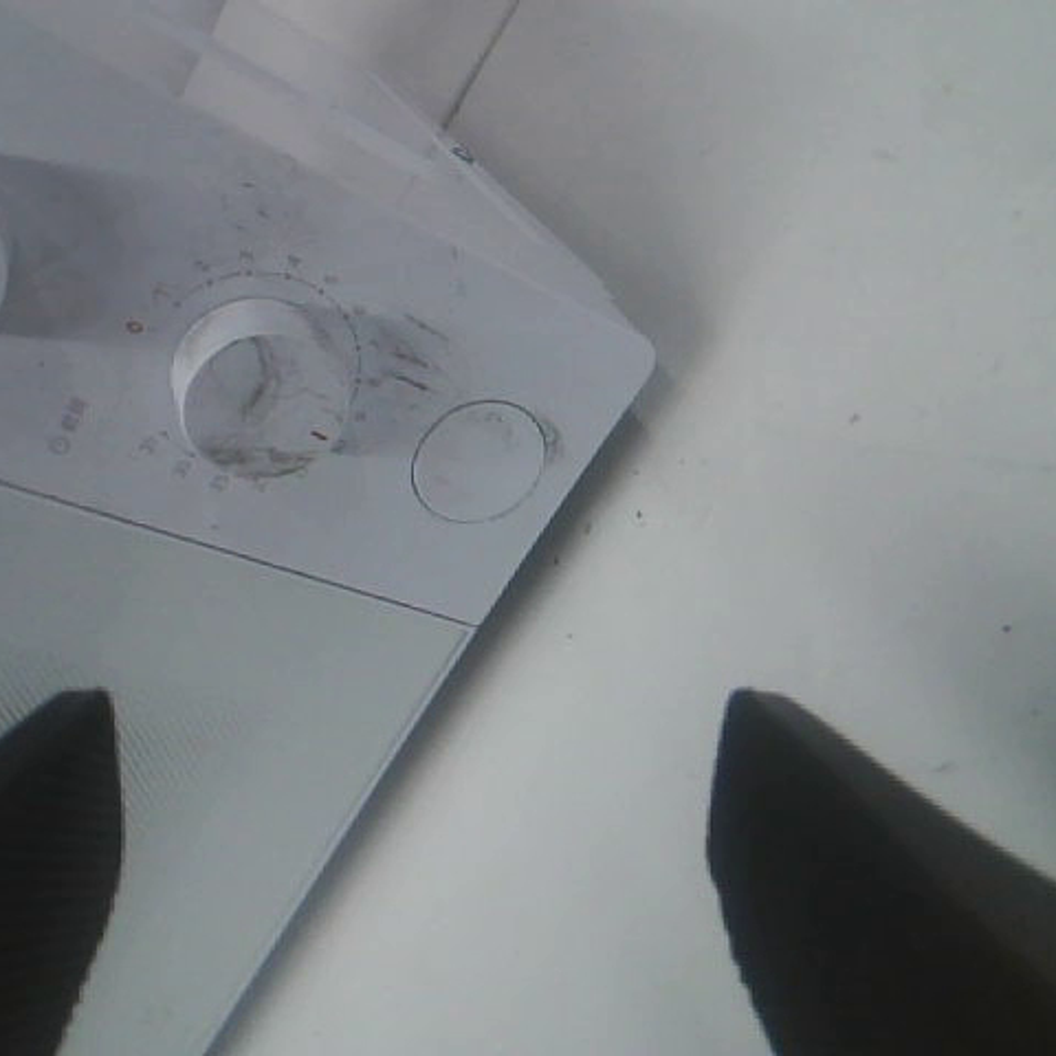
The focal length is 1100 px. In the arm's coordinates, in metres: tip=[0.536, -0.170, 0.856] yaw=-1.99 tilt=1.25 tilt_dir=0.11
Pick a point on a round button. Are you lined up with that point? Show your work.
Round button: pixel (480, 463)
Going straight down, the gripper lands at: (1037, 913)
Gap right in the image ≈ -0.080 m
Gap up in the image ≈ 0.119 m
Image right, in the arm's axes = (cos(yaw), sin(yaw)) = (cos(-1.99), sin(-1.99)) = (-0.407, -0.913)
Image up, in the arm's axes = (-sin(yaw), cos(yaw)) = (0.913, -0.407)
Move = gap right · image right + gap up · image up = -0.080 · (-0.407, -0.913) + 0.119 · (0.913, -0.407) = (0.141, 0.025) m
New position = tip + move = (0.536, -0.170) + (0.141, 0.025) = (0.677, -0.145) m
Distance to move = √(0.141² + 0.025²) = 0.143 m
Lined up (within 0.02 m)? 0.143 ≥ 0.02, so no
